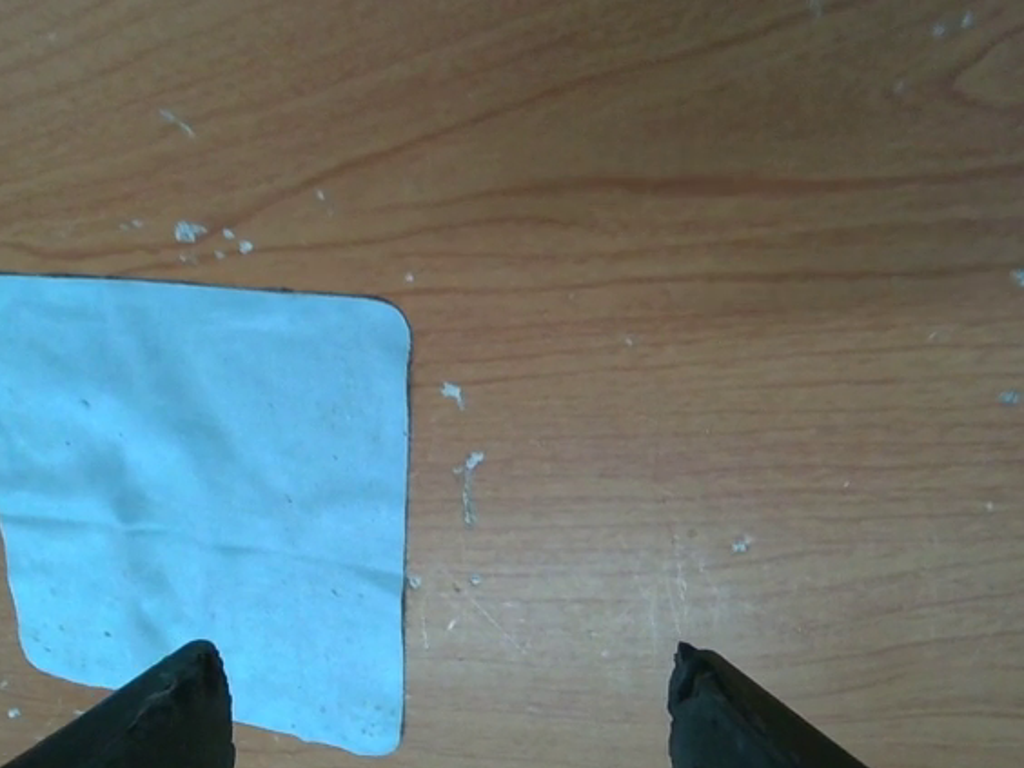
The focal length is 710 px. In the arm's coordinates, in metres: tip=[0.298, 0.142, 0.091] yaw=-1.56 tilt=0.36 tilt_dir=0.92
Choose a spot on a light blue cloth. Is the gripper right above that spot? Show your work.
Light blue cloth: pixel (195, 445)
Where the gripper would land: (551, 483)
Offset right in the image: about -0.098 m
Offset up in the image: about 0.003 m
Image right, in the arm's axes = (cos(yaw), sin(yaw)) = (cos(-1.56), sin(-1.56)) = (0.011, -1.000)
Image up, in the arm's axes = (-sin(yaw), cos(yaw)) = (1.000, 0.011)
Move = offset right * image right + offset up * image up = -0.098 * (0.011, -1.000) + 0.003 * (1.000, 0.011) = (0.002, 0.098) m
New position = tip + move = (0.298, 0.142) + (0.002, 0.098) = (0.300, 0.240) m
Length of the move = sqrt(0.002^2 + 0.098^2) = 0.098 m
Lined up (within 0.02 m)? 0.098 >= 0.02, so no
